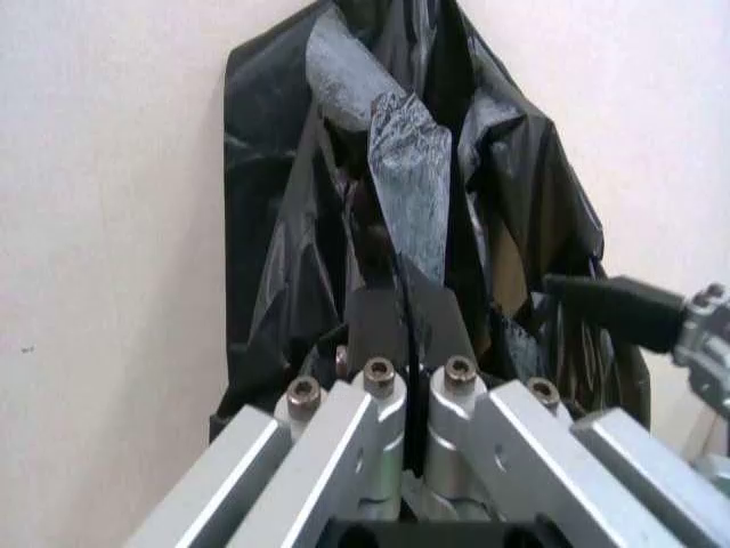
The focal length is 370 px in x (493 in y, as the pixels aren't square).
Query: what depth is the spot at pixel column 160, row 101 at
A rough figure will do.
Result: 268 mm.
Query: Could you estimate how far the spot at pixel column 338, row 45 is from the camera? A rough figure will do.
Result: 189 mm.
Query: hey which is further back, the spot at pixel column 153, row 386 or the spot at pixel column 29, row 78
Result: The spot at pixel column 153, row 386.
Query: Which one is more distant from the lens: the spot at pixel column 209, row 109 or the spot at pixel column 641, row 69?
Result: The spot at pixel column 641, row 69.
Query: The spot at pixel column 102, row 244: less than 500 mm from camera? True or false?
Result: True.
